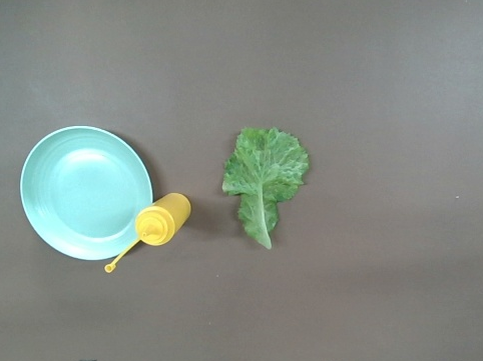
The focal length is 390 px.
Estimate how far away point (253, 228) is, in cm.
57.0
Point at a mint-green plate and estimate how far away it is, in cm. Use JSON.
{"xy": [85, 185], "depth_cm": 58.7}
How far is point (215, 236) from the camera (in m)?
0.604
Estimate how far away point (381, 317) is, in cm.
62.3
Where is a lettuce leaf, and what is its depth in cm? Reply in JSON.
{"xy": [269, 164], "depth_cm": 55.9}
